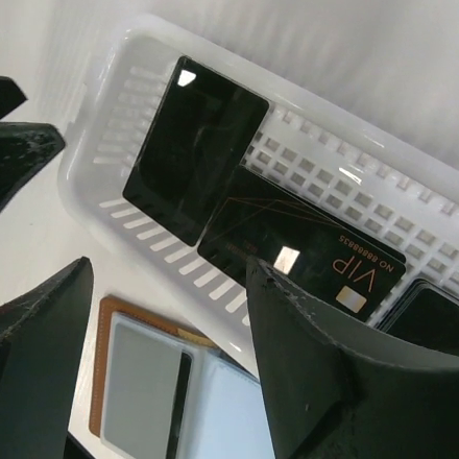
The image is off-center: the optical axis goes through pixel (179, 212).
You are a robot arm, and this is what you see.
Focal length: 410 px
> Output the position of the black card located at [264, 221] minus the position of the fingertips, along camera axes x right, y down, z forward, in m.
(0.045, -0.016, 0.049)
